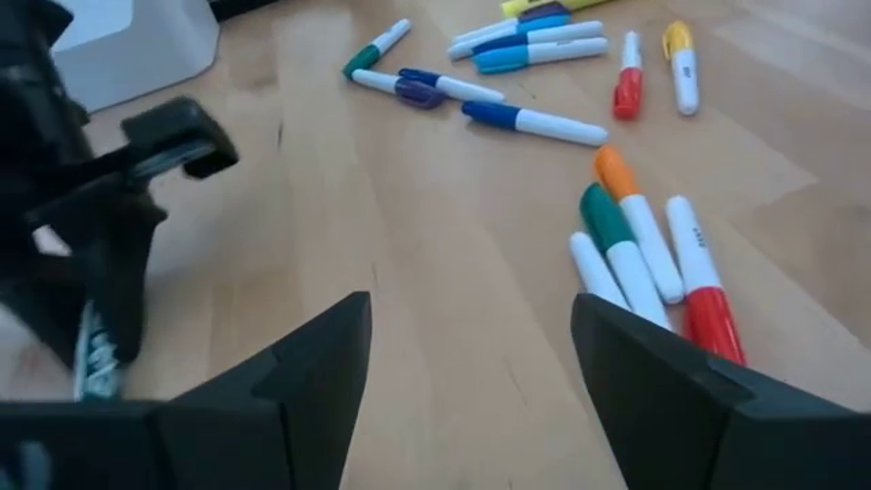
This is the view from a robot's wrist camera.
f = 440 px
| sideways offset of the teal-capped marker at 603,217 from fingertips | Right 6.3 cm |
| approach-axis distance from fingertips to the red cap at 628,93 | 16.3 cm |
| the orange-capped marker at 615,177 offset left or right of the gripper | Right 7.4 cm |
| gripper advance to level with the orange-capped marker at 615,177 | 10.7 cm |
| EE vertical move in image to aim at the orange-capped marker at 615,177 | Up |
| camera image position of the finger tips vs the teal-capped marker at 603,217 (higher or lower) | Lower |
